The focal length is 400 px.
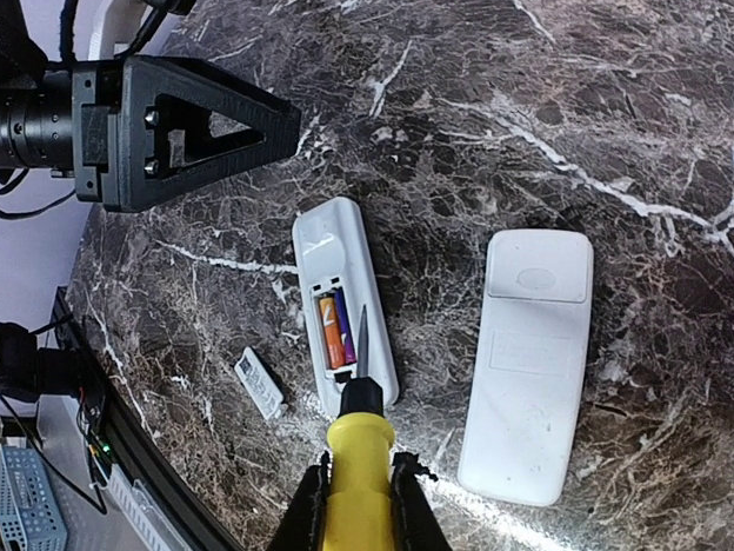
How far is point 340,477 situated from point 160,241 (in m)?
0.38

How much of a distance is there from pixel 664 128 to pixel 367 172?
0.617 feet

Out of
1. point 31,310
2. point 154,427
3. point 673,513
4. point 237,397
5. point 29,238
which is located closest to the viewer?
point 673,513

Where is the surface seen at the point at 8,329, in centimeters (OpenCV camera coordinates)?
(-43.1, 6.4, 34.8)

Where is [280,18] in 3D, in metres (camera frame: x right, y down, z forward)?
(-0.089, -0.271, 0.359)

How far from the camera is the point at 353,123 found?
27.8cm

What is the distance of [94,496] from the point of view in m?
0.39

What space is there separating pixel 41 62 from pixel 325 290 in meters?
0.21

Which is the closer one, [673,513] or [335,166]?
[673,513]

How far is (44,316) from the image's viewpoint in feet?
1.83

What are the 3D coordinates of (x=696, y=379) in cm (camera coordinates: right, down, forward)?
(15.9, 4.9, 14.5)

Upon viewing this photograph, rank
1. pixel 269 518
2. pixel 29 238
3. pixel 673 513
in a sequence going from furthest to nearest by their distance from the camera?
1. pixel 29 238
2. pixel 269 518
3. pixel 673 513

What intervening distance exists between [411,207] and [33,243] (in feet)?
2.06

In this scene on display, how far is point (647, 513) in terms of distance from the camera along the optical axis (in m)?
0.14

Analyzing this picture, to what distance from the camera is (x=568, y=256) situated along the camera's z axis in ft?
0.57

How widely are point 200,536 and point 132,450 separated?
0.14 meters

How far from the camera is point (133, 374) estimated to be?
37.3 cm

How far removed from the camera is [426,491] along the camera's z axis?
20.7cm

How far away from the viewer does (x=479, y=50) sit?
23.6 cm

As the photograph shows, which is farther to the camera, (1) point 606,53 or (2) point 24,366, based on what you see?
(2) point 24,366

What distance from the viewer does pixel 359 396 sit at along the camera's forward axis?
0.371 ft

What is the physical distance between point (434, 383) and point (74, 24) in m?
0.69

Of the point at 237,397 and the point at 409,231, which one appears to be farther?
the point at 237,397
